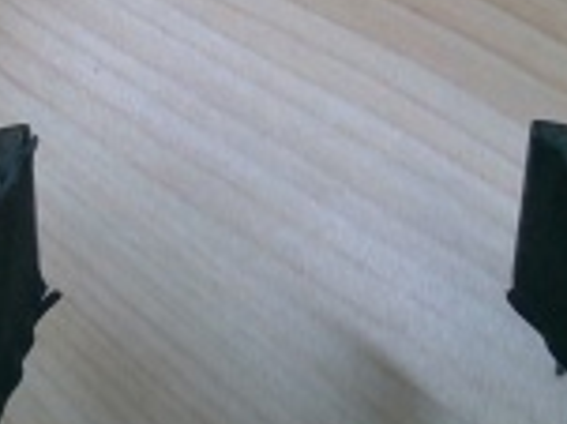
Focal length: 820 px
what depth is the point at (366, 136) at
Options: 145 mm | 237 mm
145 mm

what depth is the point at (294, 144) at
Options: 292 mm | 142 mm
142 mm

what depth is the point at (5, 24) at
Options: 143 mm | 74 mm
143 mm

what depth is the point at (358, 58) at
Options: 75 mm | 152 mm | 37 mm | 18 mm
152 mm

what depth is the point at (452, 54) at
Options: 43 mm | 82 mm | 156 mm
156 mm

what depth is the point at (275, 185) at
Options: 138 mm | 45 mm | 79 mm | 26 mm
138 mm

